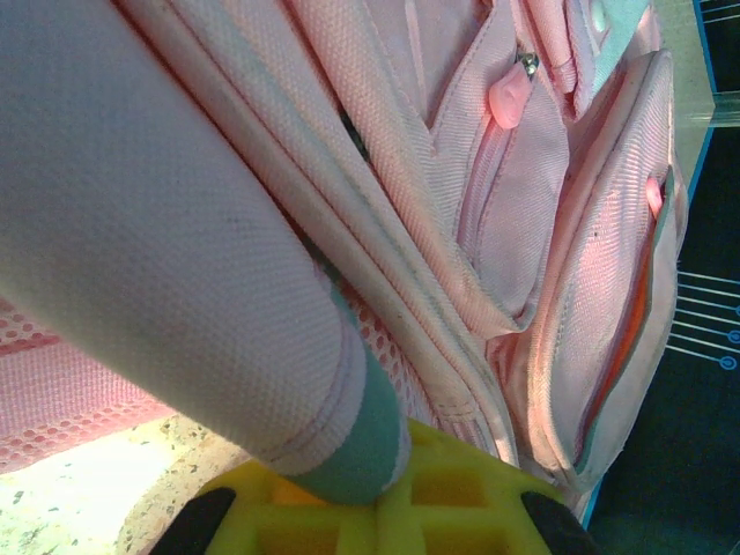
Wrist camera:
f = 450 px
Of point column 614, row 533 and point column 347, row 364, the one with the larger depth is point column 614, row 533.
From the lens, point column 130, row 511 is about 0.17 m away.
The photo places point column 354, row 361 at a depth of 0.06 m.
Taking depth into account, point column 347, row 364 and point column 394, row 489 are 0.02 m apart.
Point column 394, row 489 lies at roughly 0.06 m from the camera.
The depth of point column 176, row 214 is 0.05 m.
The depth at point column 682, row 325 is 0.64 m.
The actual distance between point column 176, row 214 and point column 130, row 511 is close to 0.17 m.
